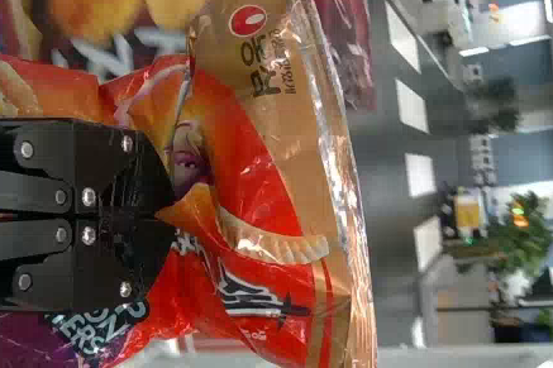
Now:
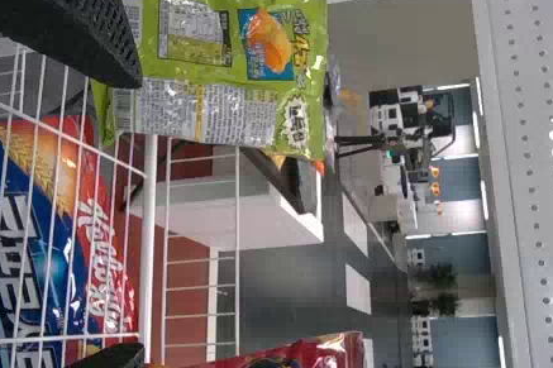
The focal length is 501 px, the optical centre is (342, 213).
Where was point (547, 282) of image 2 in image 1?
out of view
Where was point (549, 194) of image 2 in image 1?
out of view
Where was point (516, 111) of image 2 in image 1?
out of view
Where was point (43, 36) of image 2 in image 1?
moved
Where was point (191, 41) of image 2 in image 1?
out of view
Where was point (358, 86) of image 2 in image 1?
out of view
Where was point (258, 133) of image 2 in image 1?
out of view
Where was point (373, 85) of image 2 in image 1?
out of view
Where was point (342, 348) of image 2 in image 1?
out of view
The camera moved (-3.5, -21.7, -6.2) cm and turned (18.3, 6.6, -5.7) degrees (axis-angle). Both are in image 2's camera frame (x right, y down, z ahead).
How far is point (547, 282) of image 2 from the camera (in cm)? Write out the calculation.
In image 1: out of view, so can't triangulate
Depth by eye ≈ 42.1 cm
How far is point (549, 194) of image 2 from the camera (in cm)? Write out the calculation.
In image 1: out of view, so can't triangulate
Depth by eye ≈ 43.6 cm
